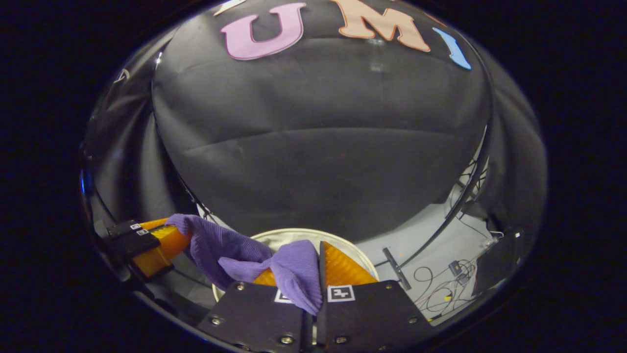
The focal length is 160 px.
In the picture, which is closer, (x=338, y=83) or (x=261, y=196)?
(x=338, y=83)

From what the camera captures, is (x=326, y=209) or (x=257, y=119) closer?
(x=257, y=119)

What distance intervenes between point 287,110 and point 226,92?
20.7 centimetres

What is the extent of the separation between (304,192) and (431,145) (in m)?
0.495

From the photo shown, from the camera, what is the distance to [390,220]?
2.253 ft

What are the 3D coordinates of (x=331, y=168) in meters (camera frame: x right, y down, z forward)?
(0.055, -0.041, 0.479)

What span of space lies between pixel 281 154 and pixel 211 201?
0.391 metres

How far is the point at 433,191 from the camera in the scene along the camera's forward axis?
1.853 feet

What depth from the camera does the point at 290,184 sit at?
0.506 meters

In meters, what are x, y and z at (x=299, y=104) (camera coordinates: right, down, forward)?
(-0.041, -0.232, 0.375)

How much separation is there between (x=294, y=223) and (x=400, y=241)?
85.6 cm

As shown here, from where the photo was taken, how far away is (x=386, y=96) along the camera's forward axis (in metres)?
0.351

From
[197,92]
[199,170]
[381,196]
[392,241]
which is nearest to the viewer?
[197,92]

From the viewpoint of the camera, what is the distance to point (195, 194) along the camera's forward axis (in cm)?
50.9

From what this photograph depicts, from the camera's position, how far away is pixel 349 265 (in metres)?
0.099

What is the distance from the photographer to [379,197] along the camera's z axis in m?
0.560

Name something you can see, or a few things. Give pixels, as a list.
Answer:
- hamper (294, 235)

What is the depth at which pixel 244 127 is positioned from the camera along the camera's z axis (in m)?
0.398
